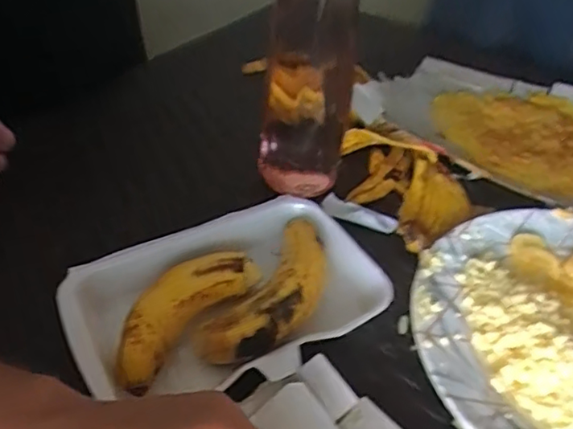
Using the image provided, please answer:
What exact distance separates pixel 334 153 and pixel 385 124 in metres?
0.056

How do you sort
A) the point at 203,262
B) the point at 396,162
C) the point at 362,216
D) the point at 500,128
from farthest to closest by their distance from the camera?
the point at 500,128 → the point at 396,162 → the point at 362,216 → the point at 203,262

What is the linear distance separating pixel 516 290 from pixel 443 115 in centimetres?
21.7

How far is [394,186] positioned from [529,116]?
0.586 ft

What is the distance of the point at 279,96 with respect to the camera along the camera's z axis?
1.379 ft

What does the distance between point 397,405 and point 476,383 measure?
45 millimetres

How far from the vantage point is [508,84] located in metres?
0.586

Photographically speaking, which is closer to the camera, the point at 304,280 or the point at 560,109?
the point at 304,280

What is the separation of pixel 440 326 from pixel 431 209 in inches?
4.45

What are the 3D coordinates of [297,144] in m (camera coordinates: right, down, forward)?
(0.008, -0.054, 0.441)

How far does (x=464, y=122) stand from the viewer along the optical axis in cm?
50.9

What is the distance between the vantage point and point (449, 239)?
38.6cm

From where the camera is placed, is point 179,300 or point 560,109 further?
point 560,109

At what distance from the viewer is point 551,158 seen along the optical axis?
49.2 cm

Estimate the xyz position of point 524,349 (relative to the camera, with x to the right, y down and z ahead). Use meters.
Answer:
(0.133, 0.076, 0.320)

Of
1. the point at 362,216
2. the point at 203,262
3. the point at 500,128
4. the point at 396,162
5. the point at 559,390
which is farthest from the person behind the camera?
the point at 500,128

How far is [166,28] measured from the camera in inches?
38.76

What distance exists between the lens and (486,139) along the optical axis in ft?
1.638

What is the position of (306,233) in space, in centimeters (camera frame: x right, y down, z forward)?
(1.3, 1.2, 36.3)

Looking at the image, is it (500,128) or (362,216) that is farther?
(500,128)

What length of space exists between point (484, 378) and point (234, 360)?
138 mm

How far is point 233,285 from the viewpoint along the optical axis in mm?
345

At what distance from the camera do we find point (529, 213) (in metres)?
0.410
